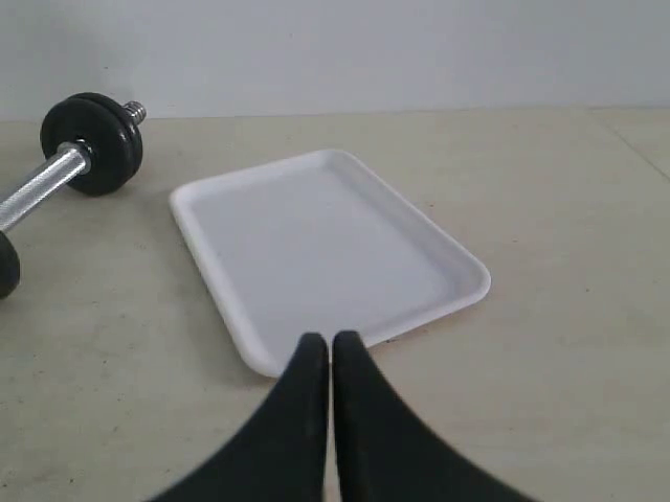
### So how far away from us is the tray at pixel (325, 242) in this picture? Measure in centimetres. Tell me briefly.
In this image, the depth of the tray at pixel (325, 242) is roughly 45.2 cm.

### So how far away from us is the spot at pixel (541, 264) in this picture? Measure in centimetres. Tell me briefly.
In this image, the depth of the spot at pixel (541, 264) is roughly 42.8 cm.

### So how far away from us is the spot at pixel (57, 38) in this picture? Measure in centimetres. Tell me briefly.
In this image, the depth of the spot at pixel (57, 38) is roughly 59.8 cm.

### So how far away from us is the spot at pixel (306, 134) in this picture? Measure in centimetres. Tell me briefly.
In this image, the depth of the spot at pixel (306, 134) is roughly 63.3 cm.

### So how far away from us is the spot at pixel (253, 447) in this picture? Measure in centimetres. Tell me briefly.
In this image, the depth of the spot at pixel (253, 447) is roughly 7.2 cm.

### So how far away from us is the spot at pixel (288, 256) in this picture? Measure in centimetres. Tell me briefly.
In this image, the depth of the spot at pixel (288, 256) is roughly 43.6 cm.

